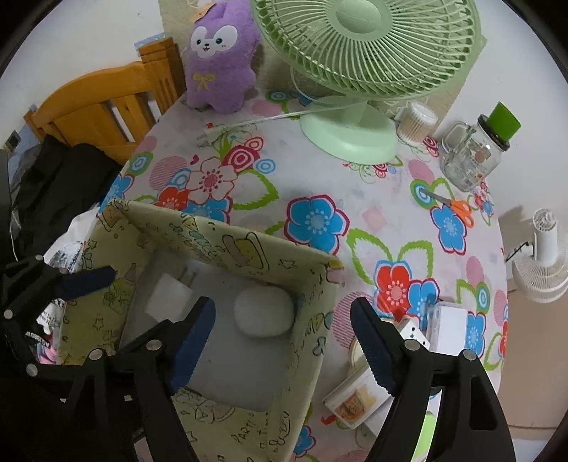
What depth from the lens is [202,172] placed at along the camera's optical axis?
10.88 inches

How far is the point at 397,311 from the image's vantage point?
219mm

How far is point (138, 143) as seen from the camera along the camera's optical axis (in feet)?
1.72

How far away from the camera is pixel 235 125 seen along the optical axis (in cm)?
31.2

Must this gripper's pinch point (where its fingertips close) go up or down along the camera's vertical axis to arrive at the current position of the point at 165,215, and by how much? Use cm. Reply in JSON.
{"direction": "up", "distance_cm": 5.7}

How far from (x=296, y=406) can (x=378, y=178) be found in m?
0.30

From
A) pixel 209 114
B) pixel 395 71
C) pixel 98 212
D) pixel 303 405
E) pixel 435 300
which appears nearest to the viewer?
pixel 303 405

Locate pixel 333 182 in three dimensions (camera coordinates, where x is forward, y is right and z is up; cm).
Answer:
(27.9, 6.9, 8.2)

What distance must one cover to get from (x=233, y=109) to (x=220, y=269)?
0.930ft

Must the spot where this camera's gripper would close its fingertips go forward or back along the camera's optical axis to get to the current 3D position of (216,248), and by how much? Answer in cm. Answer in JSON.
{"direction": "forward", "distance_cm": 3.4}

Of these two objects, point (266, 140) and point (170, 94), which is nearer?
point (266, 140)

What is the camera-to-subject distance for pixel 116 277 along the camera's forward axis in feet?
0.54

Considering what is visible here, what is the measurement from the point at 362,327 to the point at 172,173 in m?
0.30

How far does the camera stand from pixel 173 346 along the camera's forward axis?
69mm

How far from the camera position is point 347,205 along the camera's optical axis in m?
0.27

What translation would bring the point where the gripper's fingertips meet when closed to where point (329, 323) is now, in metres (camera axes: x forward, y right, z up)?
(-0.008, 0.027, -0.011)

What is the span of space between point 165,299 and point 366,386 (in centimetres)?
20.6

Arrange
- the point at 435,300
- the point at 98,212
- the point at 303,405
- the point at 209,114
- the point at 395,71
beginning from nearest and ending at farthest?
the point at 303,405, the point at 395,71, the point at 435,300, the point at 98,212, the point at 209,114

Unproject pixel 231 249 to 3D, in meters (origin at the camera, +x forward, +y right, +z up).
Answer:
(0.155, -0.036, -0.004)

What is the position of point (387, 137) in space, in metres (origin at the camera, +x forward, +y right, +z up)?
(0.302, 0.174, 0.175)

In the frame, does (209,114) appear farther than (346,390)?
Yes

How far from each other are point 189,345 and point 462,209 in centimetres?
42.2

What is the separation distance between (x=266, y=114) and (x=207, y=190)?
0.18m

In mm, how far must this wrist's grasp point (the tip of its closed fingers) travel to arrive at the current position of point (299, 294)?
70

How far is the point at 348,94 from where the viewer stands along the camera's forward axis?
0.20 metres

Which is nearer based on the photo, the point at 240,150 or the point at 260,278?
the point at 260,278

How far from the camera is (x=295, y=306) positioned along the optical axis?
0.643ft
